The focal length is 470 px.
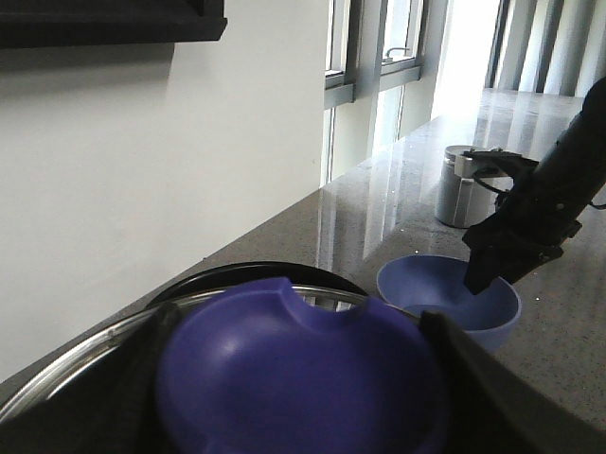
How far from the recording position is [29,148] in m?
0.397

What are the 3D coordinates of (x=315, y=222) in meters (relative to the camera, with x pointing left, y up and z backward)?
(-0.020, -0.025, -0.776)

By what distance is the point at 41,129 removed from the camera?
0.401 metres

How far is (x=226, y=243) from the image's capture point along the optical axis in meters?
0.691

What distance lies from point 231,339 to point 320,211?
726mm

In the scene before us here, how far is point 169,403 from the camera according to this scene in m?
0.077

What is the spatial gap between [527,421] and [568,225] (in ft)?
1.457

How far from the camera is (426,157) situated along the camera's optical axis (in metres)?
1.135

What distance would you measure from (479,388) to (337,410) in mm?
25

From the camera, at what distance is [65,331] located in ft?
1.567

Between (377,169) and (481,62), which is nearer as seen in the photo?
(377,169)

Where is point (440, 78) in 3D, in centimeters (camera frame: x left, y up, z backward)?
(-67.4, 63.9, -230.5)

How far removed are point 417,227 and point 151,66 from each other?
0.485 metres

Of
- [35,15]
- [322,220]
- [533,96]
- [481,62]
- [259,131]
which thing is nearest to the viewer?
[35,15]

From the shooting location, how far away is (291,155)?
791mm

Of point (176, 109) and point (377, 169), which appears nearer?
point (176, 109)

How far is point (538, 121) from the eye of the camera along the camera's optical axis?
1562 mm

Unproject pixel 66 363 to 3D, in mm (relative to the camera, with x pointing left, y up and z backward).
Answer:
(112, -74, -223)

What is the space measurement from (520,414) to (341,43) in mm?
1629

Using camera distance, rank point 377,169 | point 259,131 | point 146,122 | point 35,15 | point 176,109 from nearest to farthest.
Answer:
point 35,15 → point 146,122 → point 176,109 → point 259,131 → point 377,169

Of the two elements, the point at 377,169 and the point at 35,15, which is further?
the point at 377,169

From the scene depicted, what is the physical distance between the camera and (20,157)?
1.285ft

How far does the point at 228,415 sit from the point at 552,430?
0.162 ft
